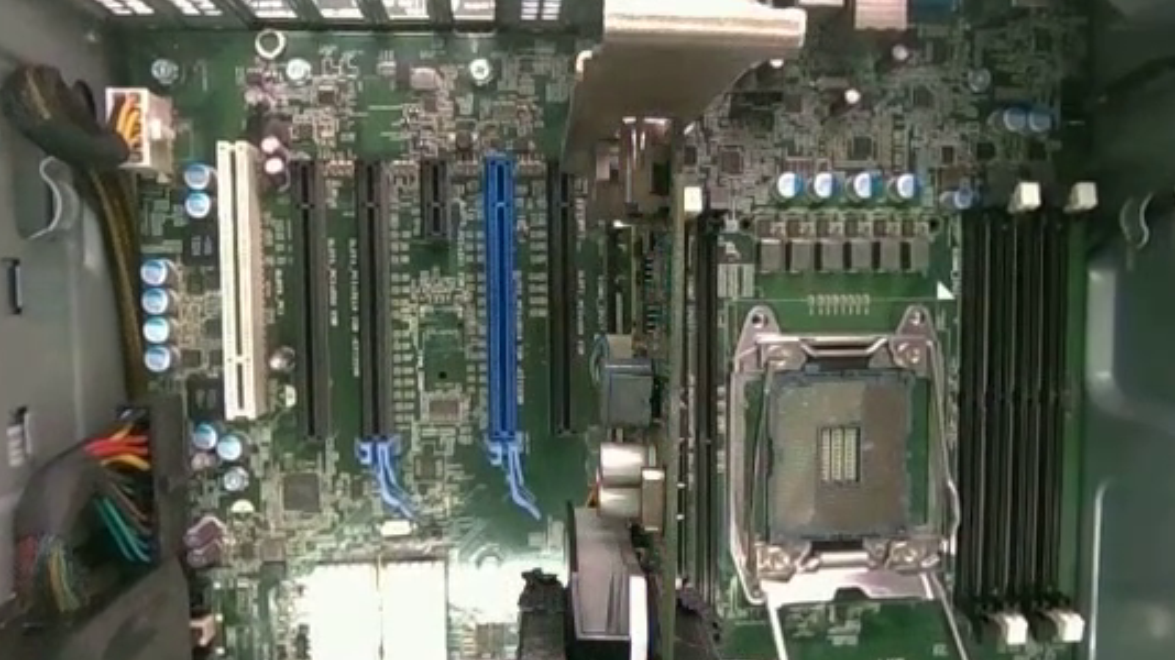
**From the camera's view, to reach the motherboard located at [416, 531], which way must the empty CPU socket travel horizontally?**
left

**Hey, can you tell me if the empty CPU socket is wider than 0.035 m? Write 1 for yes and 0 for no.**
1

